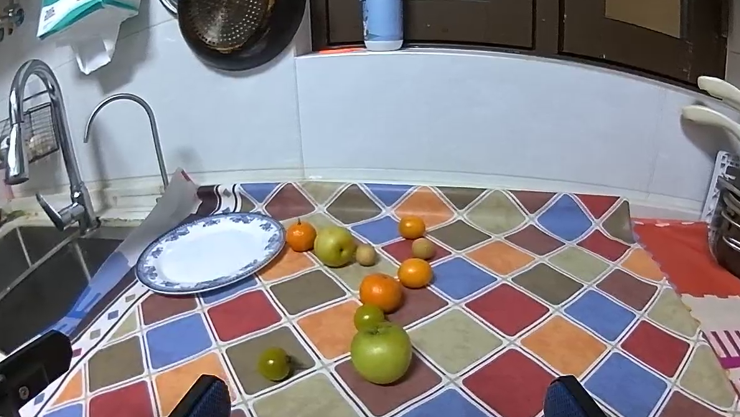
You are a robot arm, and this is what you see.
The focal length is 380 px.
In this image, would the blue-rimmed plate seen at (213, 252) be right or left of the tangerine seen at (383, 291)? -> left
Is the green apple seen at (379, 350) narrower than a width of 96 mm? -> yes
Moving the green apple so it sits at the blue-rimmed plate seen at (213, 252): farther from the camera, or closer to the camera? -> farther
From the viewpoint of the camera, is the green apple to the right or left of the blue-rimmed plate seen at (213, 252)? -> right
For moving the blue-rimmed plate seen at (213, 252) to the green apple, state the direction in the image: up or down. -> down
